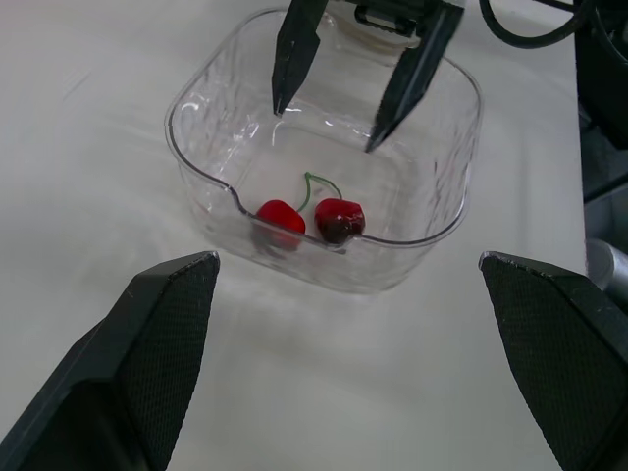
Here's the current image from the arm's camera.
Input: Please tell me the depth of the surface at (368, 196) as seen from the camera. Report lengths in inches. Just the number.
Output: 10.6
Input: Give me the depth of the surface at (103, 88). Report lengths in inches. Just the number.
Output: 11.1
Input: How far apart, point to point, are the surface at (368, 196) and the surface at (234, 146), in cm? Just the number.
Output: 10.0
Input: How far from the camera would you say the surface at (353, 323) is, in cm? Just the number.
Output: 22.0
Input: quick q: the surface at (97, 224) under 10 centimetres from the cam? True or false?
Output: False.
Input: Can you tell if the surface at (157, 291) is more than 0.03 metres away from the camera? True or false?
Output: True.
